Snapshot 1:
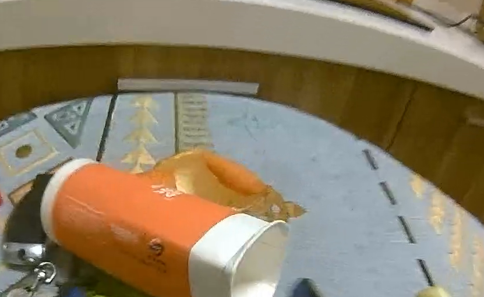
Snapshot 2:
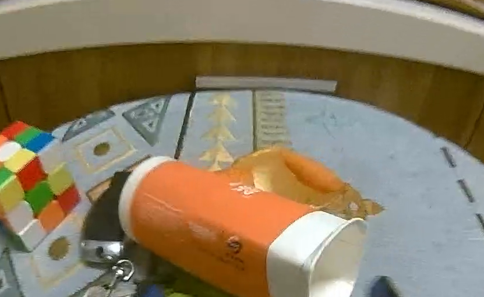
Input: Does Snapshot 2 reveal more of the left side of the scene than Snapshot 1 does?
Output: yes
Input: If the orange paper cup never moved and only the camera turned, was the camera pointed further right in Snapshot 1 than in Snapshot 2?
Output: yes
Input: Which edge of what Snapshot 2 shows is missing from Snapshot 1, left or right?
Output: left
